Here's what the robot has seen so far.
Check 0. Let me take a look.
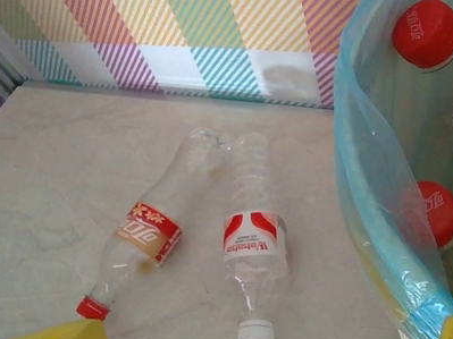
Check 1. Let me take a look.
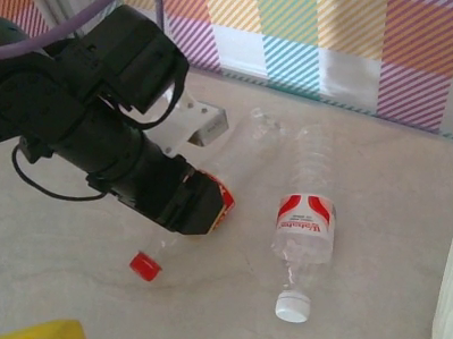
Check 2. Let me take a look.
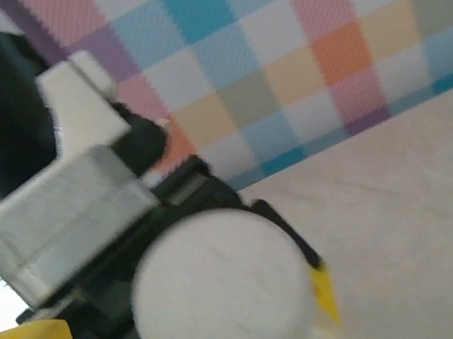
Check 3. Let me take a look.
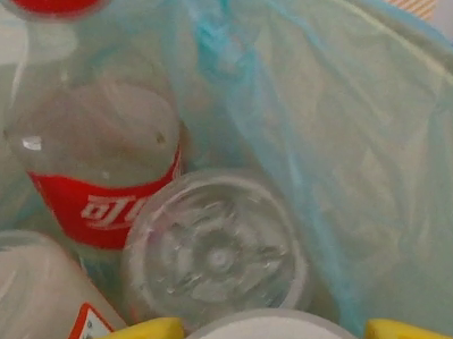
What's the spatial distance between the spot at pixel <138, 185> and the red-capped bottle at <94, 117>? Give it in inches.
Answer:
1.2 inches
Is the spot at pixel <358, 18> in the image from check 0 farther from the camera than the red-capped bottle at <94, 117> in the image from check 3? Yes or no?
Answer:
yes
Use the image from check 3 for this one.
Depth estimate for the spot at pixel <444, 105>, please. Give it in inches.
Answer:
4.8 inches
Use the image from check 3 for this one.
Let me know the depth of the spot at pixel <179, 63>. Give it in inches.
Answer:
6.3 inches
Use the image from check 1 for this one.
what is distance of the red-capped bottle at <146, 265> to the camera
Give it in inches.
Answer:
18.4 inches
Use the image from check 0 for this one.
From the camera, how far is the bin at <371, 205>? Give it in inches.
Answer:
5.6 inches
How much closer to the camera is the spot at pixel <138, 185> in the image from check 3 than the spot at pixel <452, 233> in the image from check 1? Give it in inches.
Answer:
11.8 inches
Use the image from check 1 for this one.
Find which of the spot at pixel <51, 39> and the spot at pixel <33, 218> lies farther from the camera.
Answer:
the spot at pixel <33, 218>
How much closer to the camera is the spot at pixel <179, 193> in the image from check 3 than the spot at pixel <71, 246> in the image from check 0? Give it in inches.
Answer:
15.9 inches
